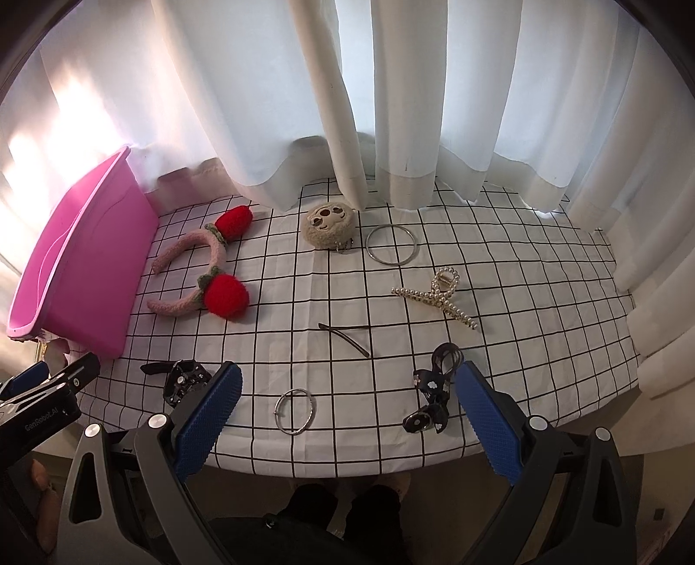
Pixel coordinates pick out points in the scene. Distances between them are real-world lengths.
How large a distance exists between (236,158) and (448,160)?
335mm

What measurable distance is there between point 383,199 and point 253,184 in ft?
0.686

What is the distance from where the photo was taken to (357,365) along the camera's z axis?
297 mm

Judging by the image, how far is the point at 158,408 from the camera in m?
0.274

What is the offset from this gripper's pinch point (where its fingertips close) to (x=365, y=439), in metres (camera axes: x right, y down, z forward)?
(0.016, 0.117, 0.126)

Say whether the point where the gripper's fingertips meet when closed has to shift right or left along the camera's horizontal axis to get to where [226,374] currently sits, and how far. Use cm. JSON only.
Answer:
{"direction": "left", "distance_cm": 4.8}

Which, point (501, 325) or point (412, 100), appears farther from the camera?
point (501, 325)

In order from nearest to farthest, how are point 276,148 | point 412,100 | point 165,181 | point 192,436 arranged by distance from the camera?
1. point 192,436
2. point 412,100
3. point 276,148
4. point 165,181

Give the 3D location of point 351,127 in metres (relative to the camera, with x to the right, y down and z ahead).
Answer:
(0.003, -0.207, 0.287)

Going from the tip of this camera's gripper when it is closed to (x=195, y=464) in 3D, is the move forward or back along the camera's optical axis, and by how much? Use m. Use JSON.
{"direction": "back", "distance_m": 0.067}

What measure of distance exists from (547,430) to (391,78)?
33.2 cm

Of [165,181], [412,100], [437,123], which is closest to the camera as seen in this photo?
[412,100]

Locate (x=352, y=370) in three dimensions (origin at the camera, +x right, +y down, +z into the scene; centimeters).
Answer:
(0.3, 8.5, 29.5)

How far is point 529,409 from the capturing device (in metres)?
0.249

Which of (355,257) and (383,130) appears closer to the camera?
(383,130)

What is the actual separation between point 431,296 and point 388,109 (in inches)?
9.29

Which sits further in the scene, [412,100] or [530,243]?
[530,243]

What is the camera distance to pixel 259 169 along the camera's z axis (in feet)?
1.134

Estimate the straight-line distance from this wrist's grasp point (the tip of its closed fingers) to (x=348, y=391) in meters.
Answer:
0.169

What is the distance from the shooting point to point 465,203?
16.15 inches

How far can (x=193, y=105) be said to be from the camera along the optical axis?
23.9 centimetres

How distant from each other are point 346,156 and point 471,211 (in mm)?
228

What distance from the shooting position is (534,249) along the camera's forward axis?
356 millimetres

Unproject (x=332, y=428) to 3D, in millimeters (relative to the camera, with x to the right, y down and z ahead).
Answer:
(-18, 144, 263)

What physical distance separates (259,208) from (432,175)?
29.2 cm

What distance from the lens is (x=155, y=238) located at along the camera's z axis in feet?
1.410

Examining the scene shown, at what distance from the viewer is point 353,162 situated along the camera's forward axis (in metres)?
0.330
